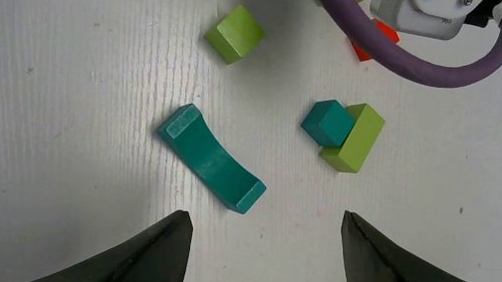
Which direction, left or right, is a sideways-moving arm going if it passes over the lime-green block @ (354,138) before the lime-green cube @ (234,33)? -> left
In a mirrored, selfie-style preview of this shot, which way from the lime-green cube @ (234,33) is the teal cube @ (327,123): left or right? -> left
Which direction, left or right in the image, do you nudge the curved teal bar @ (212,157) to move it farther from the lime-green block @ (354,138)? -> left
Suppose the curved teal bar @ (212,157) is pushed on its right side, camera view. Does it slide toward the teal cube @ (327,123)? -> no
Suppose the gripper picks items starting from the bottom of the frame and working up. Which of the lime-green block @ (354,138) or the lime-green cube @ (234,33) does it pick first? -> the lime-green block
